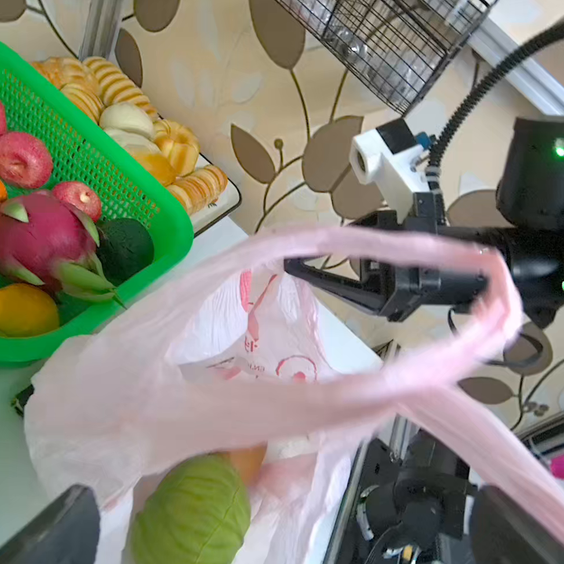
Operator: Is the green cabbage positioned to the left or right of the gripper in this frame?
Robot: Left.
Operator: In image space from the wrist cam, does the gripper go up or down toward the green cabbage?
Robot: Down.
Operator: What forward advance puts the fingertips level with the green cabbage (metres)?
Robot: 0.115 m.
